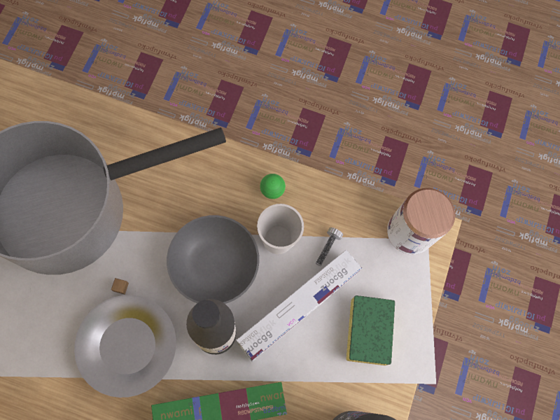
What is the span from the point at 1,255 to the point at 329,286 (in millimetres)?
446

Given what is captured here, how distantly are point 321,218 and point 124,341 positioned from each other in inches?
13.65

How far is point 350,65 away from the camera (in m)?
2.017

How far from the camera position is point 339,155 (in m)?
1.921

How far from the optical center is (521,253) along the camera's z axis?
186.0 centimetres

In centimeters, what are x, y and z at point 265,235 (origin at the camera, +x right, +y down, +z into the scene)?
(-2.2, 3.9, 94.4)

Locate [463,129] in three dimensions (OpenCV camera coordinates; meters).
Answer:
(0.590, -0.260, 1.971)

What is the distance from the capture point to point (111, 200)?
2.811ft

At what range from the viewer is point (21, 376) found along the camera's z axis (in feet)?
2.852

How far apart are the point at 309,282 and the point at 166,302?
0.704 feet

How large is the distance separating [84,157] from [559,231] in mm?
1496

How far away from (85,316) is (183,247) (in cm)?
17.0

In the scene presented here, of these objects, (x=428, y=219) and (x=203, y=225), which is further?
(x=203, y=225)

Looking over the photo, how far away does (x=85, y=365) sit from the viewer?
2.833ft

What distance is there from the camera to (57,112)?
0.990m

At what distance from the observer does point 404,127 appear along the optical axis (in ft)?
6.435

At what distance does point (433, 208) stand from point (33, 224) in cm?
59.4

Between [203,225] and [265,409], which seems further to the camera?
[203,225]

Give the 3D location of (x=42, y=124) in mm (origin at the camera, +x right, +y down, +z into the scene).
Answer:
(-335, -120, 865)

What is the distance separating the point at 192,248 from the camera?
3.046 feet
